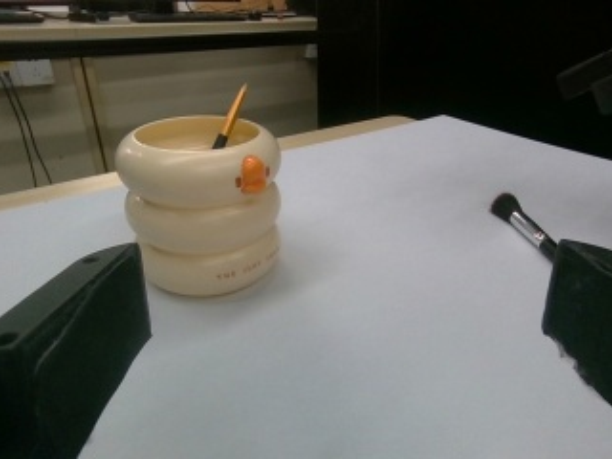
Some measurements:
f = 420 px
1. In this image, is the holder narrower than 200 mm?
yes
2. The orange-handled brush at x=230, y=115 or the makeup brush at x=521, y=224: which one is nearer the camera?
the orange-handled brush
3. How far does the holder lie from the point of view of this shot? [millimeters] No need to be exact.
237 mm
